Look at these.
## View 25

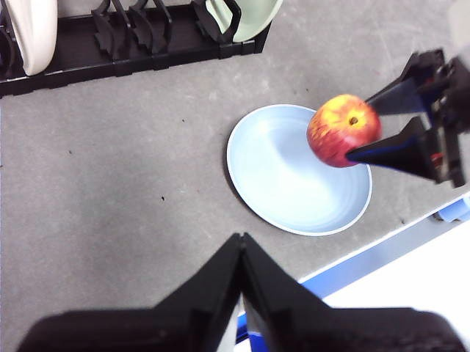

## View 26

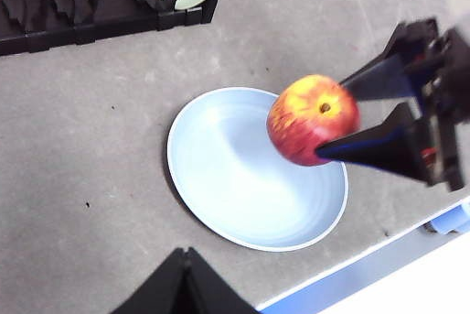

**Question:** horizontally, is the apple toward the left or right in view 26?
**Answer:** right

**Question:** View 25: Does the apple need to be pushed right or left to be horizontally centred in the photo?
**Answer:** left

